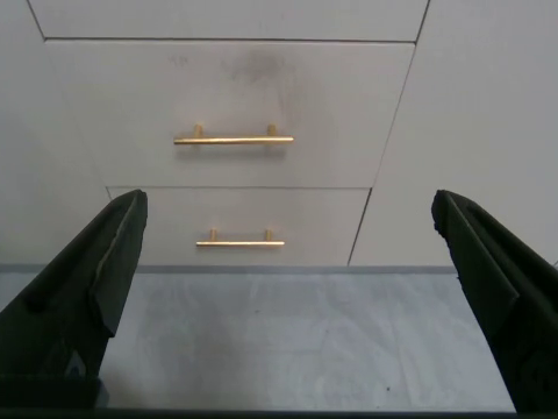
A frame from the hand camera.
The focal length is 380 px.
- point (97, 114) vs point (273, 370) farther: point (273, 370)
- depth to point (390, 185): 62.5 cm
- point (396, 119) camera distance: 52.2 cm
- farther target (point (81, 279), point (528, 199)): point (528, 199)
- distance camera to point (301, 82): 46.9 cm
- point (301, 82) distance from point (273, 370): 51.2 cm
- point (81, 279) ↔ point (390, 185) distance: 58.9 cm
